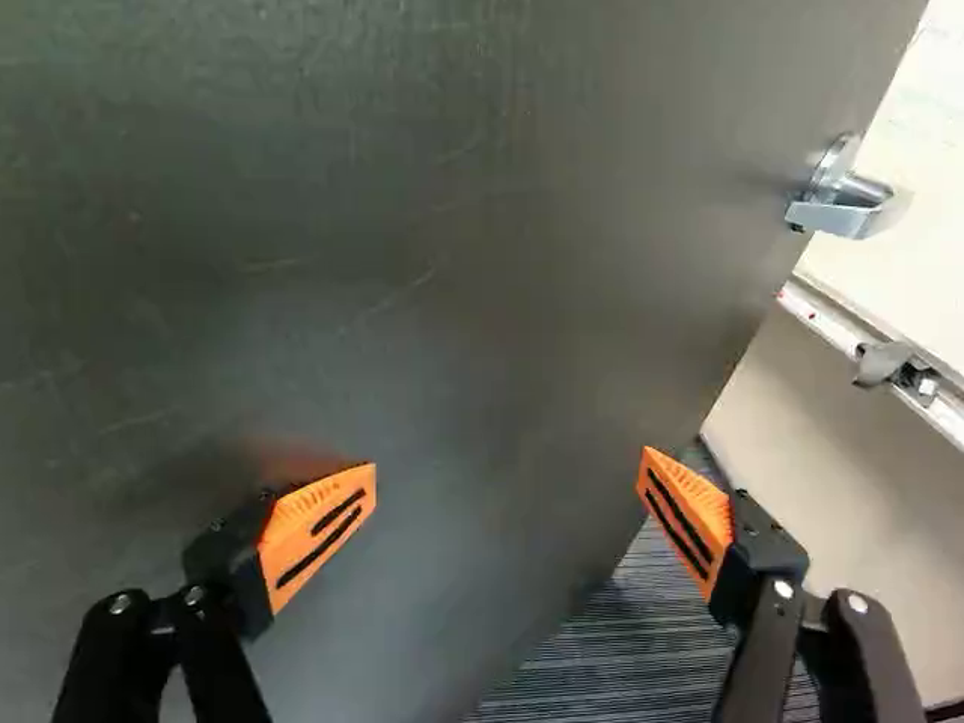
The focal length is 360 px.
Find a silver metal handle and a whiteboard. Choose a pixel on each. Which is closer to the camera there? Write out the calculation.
Silver metal handle: pixel (865, 214), depth ≈ 25.9 cm
Whiteboard: pixel (898, 277), depth ≈ 66.7 cm
Comparison: 25.9 < 66.7
Closer to the camera: silver metal handle
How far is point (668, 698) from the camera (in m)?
0.791
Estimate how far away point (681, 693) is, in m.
0.796
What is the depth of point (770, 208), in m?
0.284
